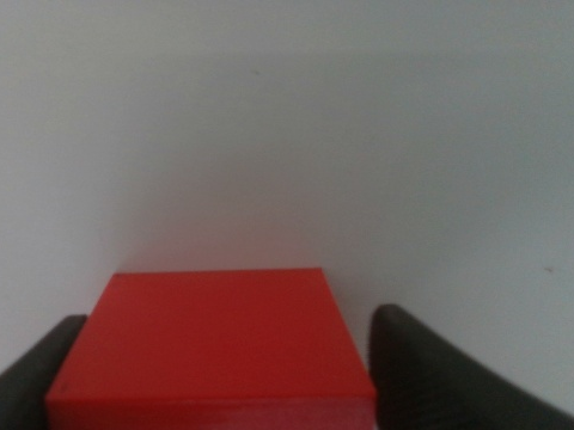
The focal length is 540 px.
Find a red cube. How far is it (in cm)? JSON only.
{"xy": [213, 341], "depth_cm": 10.2}
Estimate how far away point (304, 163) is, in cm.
12.8
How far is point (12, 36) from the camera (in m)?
0.120
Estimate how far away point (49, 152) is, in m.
0.125
